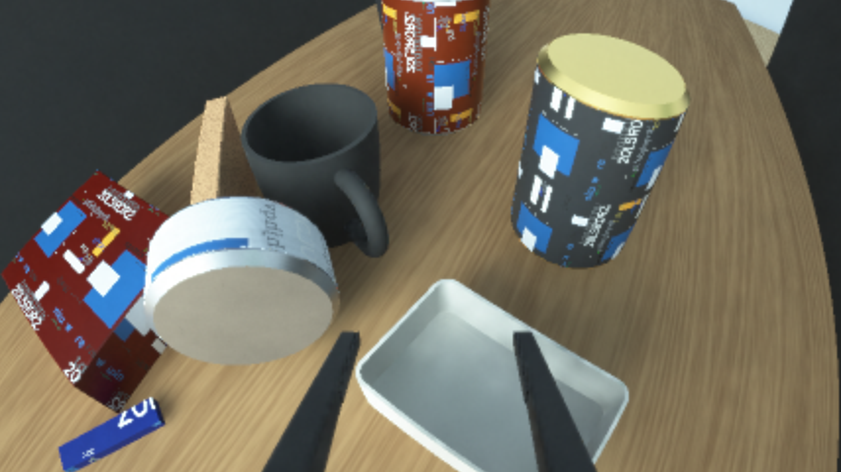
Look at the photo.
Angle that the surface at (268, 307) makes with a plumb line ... 0 deg
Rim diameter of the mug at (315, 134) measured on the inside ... 2.6in
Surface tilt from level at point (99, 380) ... 90 deg
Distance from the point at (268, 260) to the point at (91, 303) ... 4.8in
